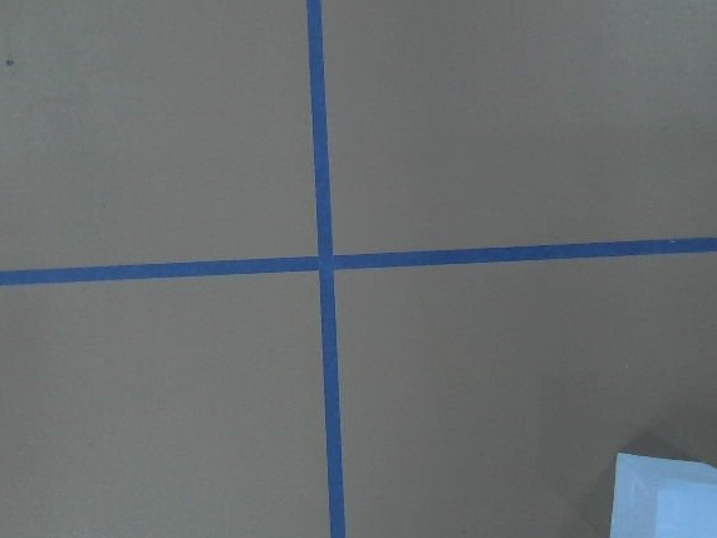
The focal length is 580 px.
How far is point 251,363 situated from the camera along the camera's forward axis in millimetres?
399

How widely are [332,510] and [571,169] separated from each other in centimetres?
28.5

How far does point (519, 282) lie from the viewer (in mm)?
397

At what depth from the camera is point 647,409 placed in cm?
39.0

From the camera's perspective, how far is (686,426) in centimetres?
38.9

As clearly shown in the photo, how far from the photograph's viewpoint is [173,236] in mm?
405

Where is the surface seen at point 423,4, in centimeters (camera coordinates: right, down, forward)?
(4.6, -18.4, 40.9)

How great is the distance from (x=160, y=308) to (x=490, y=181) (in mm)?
243

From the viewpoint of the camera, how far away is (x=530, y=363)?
1.293ft

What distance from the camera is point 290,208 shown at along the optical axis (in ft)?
1.326

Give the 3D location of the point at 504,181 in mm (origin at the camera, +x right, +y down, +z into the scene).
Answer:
(100, -60, 401)

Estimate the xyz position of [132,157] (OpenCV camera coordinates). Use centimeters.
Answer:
(-15.7, -7.7, 40.9)

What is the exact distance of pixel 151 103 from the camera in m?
0.411

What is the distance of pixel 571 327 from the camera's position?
395mm

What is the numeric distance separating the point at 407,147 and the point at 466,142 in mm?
41

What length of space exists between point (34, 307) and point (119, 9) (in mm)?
217

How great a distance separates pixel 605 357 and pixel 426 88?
0.727ft

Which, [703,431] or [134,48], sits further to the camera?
[134,48]

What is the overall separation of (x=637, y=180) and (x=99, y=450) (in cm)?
41.1
